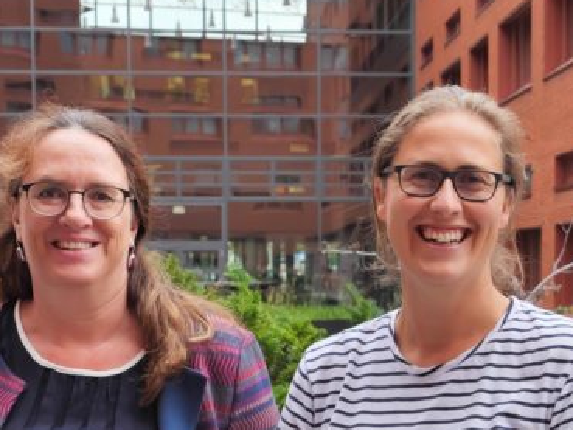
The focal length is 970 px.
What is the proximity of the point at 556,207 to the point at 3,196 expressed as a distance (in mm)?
15836

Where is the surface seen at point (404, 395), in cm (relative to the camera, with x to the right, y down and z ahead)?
(25, 37, 199)

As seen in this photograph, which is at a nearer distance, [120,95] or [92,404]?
[92,404]

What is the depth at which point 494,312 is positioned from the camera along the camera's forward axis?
2.03 m

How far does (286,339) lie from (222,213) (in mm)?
22137

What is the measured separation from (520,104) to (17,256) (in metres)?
18.0

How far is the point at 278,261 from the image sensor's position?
91.4 feet

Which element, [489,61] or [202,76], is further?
[202,76]

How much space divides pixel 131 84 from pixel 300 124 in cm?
494

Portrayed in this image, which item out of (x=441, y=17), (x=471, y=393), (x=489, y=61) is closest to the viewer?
(x=471, y=393)

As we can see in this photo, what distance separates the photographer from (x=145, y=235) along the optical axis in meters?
2.65

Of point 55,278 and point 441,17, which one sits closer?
point 55,278

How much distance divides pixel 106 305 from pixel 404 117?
94cm

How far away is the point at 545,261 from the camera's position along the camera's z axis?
1857 cm

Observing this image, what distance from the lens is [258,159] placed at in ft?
91.4

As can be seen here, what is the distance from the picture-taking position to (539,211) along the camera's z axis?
1843cm

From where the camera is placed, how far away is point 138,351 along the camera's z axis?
2.47 m

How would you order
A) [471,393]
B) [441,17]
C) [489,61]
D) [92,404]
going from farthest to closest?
[441,17]
[489,61]
[92,404]
[471,393]

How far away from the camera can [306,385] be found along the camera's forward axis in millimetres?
2145

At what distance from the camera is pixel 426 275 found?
1968 millimetres

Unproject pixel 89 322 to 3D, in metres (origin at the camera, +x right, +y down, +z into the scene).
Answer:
(-0.50, 0.27, 2.48)

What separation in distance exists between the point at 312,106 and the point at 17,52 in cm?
854

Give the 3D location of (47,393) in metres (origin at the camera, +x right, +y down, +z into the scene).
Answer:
(-0.59, 0.44, 2.39)
